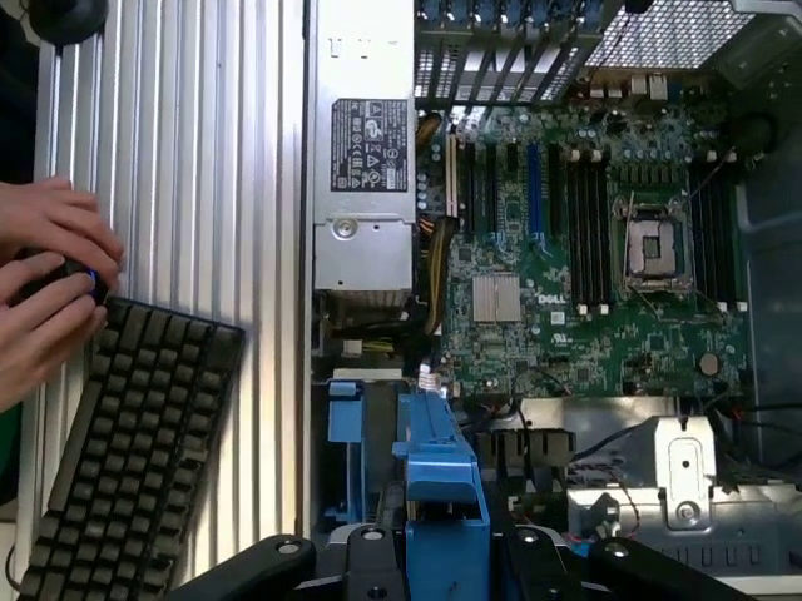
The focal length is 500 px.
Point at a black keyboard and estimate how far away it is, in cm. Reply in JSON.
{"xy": [115, 522], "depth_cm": 42.1}
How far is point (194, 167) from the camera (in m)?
0.488
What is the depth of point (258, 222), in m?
0.484
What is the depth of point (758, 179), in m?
0.466
